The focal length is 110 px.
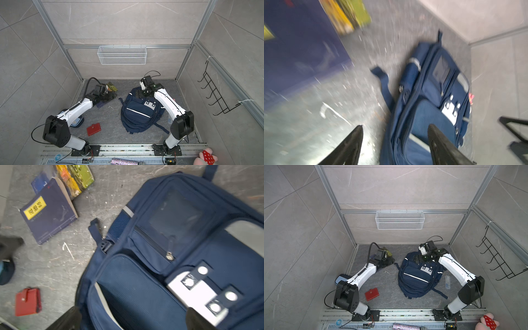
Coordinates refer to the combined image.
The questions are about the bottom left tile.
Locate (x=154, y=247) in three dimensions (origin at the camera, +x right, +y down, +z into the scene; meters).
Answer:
(0.050, 0.001, 0.232)

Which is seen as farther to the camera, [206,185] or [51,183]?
[51,183]

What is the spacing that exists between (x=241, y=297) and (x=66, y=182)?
0.52 meters

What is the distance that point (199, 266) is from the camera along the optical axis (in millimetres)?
205

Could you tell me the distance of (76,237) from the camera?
13.87 inches

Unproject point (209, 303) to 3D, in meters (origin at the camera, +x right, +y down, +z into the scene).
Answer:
(0.146, 0.100, 0.201)

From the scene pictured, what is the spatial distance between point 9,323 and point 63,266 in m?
0.33

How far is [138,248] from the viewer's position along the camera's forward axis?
244 mm

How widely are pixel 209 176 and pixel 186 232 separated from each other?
0.16 m

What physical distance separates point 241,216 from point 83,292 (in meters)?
0.37

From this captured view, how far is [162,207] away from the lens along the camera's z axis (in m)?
0.23

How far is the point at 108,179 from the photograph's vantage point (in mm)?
334

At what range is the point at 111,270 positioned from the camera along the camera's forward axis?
24.8 centimetres

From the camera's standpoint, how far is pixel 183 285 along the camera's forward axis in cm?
21.5

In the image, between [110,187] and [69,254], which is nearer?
[110,187]

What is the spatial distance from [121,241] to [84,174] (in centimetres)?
25.0

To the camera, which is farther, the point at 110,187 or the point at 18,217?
the point at 18,217

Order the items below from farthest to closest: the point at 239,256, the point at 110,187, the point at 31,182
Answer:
the point at 31,182
the point at 110,187
the point at 239,256

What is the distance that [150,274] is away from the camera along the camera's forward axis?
0.23 metres

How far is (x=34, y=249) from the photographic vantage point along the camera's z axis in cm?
40.0

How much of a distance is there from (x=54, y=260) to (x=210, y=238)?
0.45 meters

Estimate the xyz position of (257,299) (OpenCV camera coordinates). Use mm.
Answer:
(213, 82, 178)

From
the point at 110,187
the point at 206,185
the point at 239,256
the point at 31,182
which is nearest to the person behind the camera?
the point at 239,256
